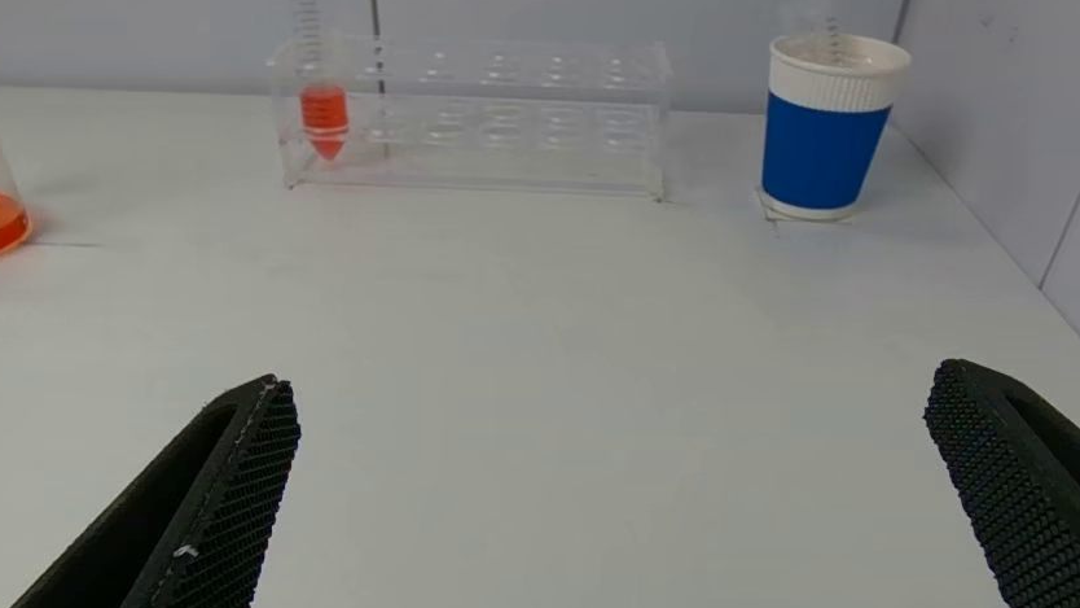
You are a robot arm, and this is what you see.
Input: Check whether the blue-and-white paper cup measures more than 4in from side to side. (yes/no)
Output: no
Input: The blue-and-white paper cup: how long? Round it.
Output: roughly 4in
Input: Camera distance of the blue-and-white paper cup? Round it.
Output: roughly 18in
